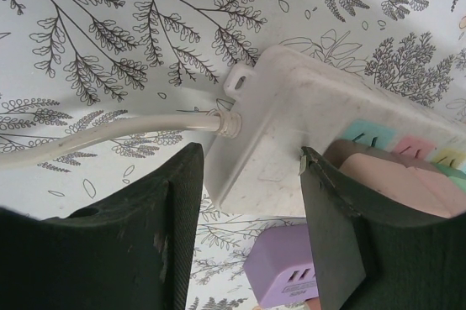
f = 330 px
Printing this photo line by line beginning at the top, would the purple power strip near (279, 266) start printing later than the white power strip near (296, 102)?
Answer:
Yes
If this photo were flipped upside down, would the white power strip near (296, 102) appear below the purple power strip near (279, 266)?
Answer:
Yes
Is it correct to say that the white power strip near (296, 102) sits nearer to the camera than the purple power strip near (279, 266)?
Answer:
Yes
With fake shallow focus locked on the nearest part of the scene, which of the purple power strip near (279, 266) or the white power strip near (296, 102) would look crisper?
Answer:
The white power strip
